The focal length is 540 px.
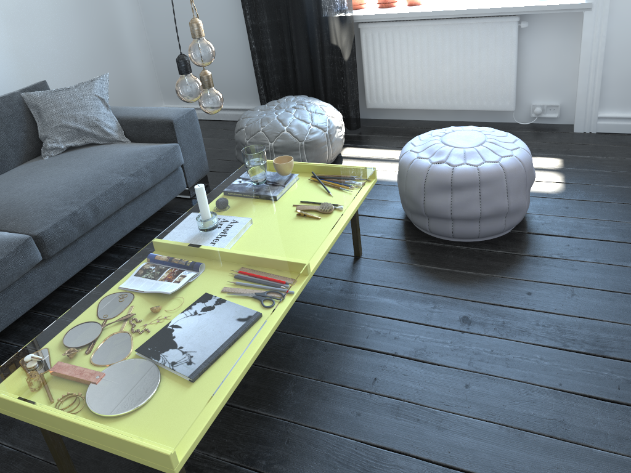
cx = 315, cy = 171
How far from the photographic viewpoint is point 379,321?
1.98 meters

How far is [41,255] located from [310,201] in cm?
941

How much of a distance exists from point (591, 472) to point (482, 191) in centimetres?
110

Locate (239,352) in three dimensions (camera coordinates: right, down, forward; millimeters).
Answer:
(-1476, 3507, 10521)

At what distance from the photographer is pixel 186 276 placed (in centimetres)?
1145

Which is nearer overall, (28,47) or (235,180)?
(28,47)

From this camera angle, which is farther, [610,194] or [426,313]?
[610,194]

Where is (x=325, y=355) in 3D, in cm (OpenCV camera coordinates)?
(3, 63, 186)

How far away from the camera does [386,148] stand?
344 cm

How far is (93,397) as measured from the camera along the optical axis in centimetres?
1024

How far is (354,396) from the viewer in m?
1.68

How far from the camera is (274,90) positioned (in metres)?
3.85

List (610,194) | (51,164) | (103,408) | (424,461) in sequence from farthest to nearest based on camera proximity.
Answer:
(103,408) > (51,164) > (610,194) > (424,461)

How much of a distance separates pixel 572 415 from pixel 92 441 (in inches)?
49.9

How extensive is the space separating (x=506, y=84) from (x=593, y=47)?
52 centimetres

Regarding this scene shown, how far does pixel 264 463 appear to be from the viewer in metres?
1.51

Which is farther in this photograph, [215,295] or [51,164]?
[215,295]

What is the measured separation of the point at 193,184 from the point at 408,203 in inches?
51.4

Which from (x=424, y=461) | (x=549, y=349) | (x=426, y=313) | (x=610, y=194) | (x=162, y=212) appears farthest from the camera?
(x=162, y=212)

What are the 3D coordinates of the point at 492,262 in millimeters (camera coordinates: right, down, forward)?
(727, 371, 2228)

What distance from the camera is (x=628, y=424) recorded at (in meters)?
1.49

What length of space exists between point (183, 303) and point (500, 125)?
910cm

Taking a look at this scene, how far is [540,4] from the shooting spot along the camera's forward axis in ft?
10.2
